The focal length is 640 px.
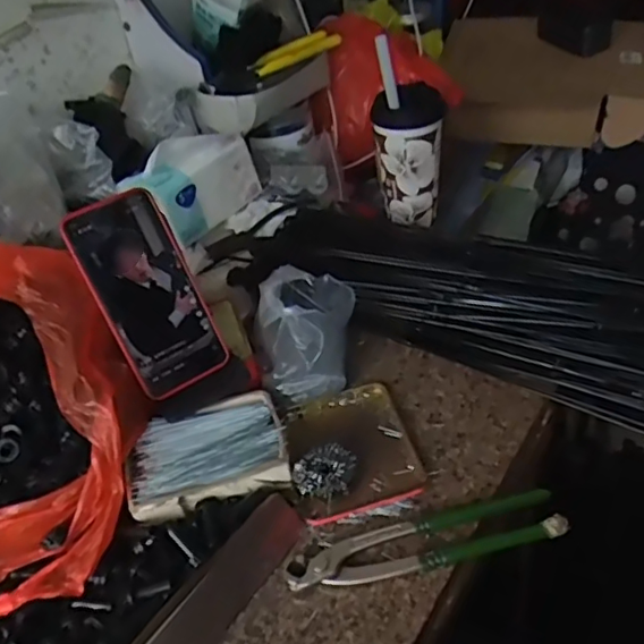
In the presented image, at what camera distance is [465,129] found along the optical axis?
1.038 meters

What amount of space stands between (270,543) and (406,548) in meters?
0.101

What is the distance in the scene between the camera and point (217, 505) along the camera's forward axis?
1.631 feet

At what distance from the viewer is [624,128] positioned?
956 mm

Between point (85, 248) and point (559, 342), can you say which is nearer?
point (85, 248)

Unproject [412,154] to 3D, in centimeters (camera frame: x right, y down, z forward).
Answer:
(10.7, -19.8, 75.8)

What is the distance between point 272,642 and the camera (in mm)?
430

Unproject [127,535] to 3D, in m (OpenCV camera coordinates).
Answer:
(-0.145, 0.160, 0.478)

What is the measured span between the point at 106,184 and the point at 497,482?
0.535 meters

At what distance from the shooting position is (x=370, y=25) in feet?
3.048

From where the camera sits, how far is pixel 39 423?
516 millimetres

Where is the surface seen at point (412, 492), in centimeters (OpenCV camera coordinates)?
(7.0, 13.2, 49.6)

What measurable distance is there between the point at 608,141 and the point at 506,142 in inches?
6.03

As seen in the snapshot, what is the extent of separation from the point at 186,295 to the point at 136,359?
0.219ft

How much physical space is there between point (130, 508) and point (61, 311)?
166 millimetres

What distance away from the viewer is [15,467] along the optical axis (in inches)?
19.33

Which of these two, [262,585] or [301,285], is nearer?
[262,585]

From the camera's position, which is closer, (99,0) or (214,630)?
(214,630)

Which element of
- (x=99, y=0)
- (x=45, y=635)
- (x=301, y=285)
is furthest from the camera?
(x=99, y=0)

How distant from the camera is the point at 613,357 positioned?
54.0 centimetres

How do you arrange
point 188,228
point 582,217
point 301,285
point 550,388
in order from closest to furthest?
point 550,388
point 301,285
point 188,228
point 582,217

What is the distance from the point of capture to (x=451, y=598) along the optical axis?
1.487ft

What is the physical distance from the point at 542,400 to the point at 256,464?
246mm
